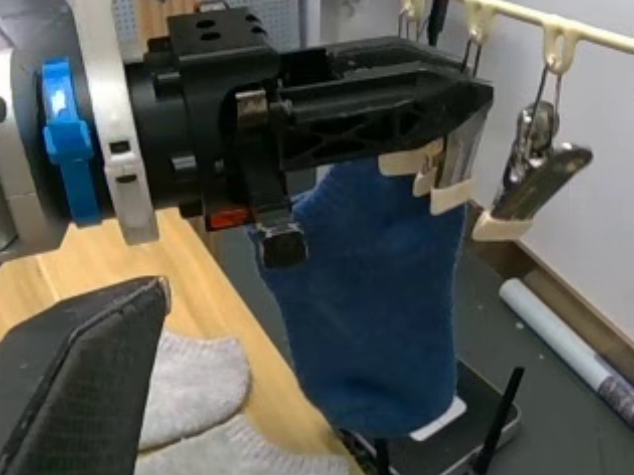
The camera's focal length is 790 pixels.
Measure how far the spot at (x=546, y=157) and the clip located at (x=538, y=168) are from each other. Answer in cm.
0.4 centimetres
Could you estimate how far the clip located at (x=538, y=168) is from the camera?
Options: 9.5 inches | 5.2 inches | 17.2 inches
9.5 inches
